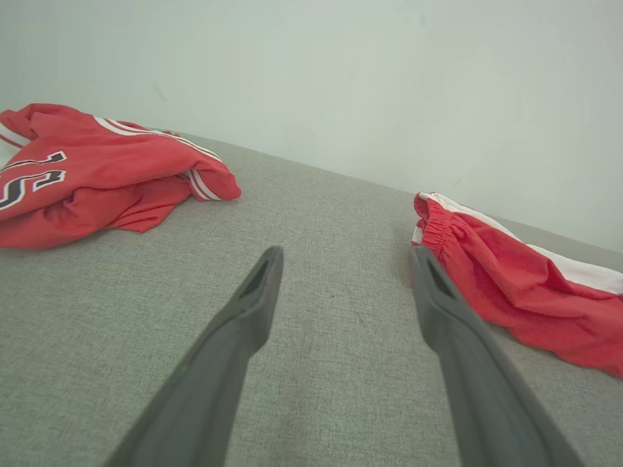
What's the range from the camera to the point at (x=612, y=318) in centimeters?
23.1 centimeters

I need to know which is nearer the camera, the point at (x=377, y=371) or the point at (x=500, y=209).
the point at (x=377, y=371)

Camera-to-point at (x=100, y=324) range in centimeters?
19.2 centimeters

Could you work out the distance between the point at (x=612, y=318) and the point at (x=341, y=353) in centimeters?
22.7 centimeters

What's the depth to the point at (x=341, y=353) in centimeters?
20.5 centimeters

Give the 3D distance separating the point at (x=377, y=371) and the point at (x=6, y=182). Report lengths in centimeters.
27.1 centimeters

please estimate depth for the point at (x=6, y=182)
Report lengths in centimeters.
21.5 centimeters

